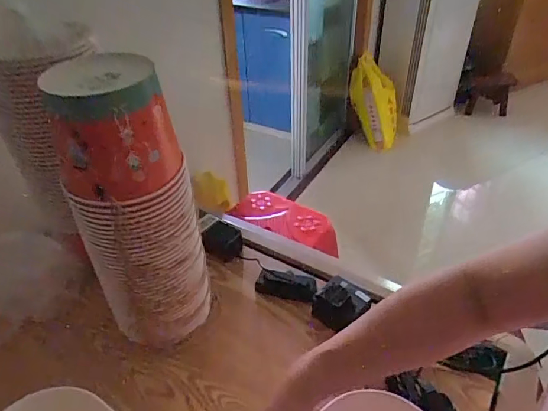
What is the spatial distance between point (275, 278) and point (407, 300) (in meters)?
0.383

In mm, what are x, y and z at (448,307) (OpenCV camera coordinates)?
(169, 99, 419)

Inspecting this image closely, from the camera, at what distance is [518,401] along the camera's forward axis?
75.9cm

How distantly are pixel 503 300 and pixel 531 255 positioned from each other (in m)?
0.049

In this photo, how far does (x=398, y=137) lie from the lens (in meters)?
2.718

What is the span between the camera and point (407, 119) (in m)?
2.697

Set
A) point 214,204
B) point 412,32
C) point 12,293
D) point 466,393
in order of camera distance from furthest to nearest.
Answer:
point 412,32 > point 214,204 > point 12,293 > point 466,393

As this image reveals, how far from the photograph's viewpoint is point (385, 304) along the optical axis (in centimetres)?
43.3

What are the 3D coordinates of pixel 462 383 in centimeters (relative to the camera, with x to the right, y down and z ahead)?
(28.3, 26.7, 65.0)

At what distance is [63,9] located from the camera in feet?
2.082

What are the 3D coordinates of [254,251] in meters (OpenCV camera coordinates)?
(-0.039, 0.092, 0.855)

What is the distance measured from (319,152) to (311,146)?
0.214 feet

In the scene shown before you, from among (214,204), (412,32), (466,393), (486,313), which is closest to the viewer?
(486,313)

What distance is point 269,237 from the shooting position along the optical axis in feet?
3.017

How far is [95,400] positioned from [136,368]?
0.190 meters

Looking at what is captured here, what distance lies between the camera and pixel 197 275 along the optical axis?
0.668 meters

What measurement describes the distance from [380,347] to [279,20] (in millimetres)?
2027

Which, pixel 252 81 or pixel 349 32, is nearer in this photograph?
pixel 349 32

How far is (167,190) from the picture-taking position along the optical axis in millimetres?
554

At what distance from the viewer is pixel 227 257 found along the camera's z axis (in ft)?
2.741

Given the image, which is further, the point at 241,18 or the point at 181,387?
the point at 241,18

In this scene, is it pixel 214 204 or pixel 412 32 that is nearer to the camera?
pixel 214 204

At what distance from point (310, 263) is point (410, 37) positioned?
177.3 centimetres
